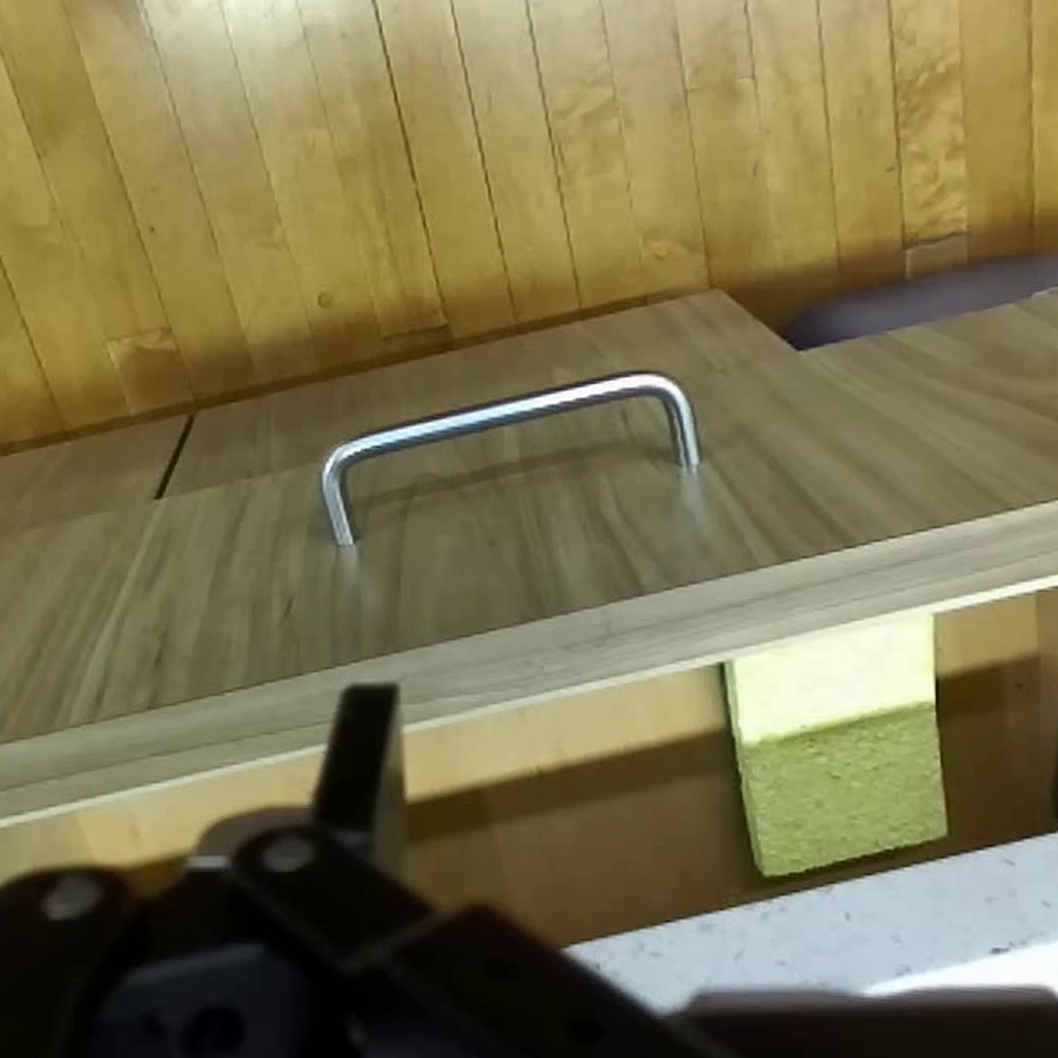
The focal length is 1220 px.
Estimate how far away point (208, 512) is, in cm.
40.2
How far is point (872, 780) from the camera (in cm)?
42.5
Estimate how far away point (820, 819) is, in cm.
42.9
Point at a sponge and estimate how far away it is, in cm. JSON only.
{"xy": [835, 693], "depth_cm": 40.8}
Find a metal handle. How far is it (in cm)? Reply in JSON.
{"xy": [485, 416], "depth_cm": 33.9}
